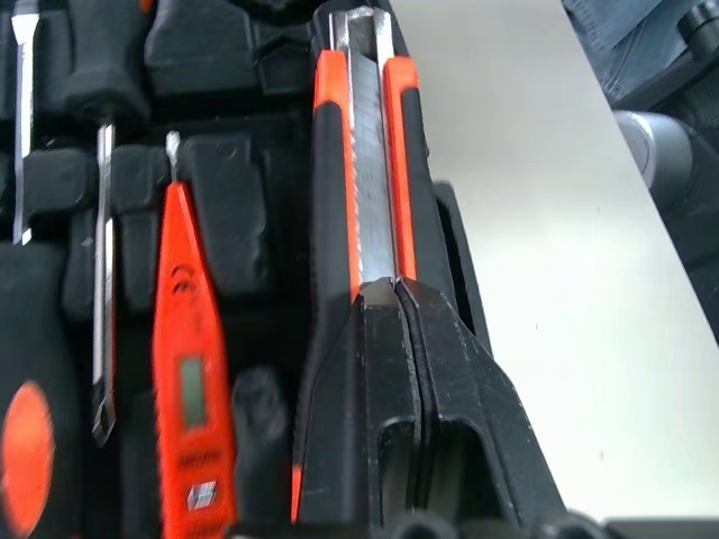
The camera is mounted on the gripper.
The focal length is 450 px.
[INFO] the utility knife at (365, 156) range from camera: 4.5 inches
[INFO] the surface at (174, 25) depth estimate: 5.8 inches
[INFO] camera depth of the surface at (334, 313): 3.8 inches
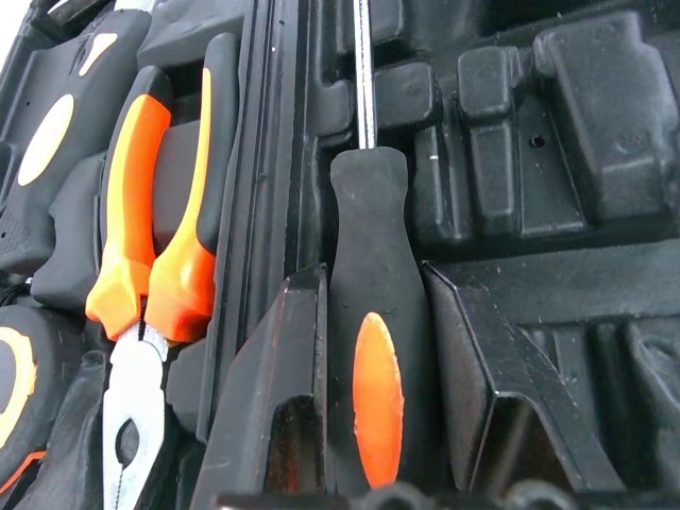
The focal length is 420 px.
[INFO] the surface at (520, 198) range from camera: 3.8 inches
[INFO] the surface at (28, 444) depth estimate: 4.6 inches
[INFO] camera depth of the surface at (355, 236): 3.6 inches
